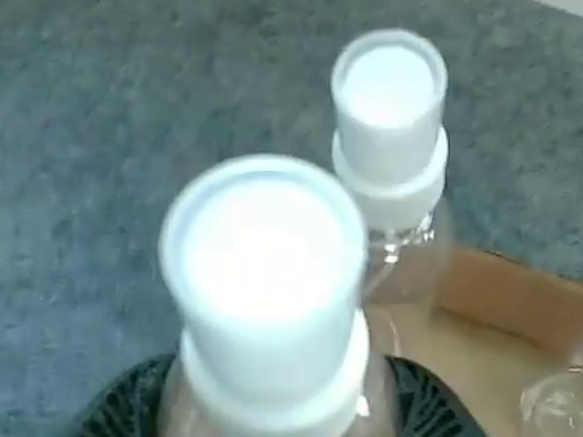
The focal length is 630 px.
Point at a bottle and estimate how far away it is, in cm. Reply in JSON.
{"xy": [390, 74], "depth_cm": 10.0}
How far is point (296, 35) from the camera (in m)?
0.305
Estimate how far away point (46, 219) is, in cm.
25.3
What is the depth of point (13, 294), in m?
0.237
